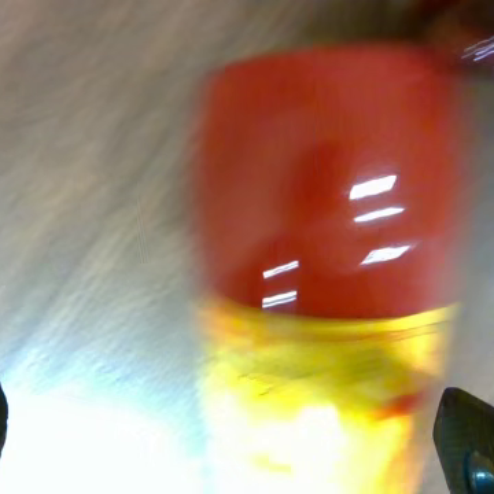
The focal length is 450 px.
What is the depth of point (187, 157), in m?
0.142
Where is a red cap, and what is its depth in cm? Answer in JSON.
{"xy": [372, 109], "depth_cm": 11.9}
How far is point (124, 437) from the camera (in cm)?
15.3
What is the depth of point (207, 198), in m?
0.135
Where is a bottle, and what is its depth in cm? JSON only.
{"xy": [290, 104], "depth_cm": 12.2}
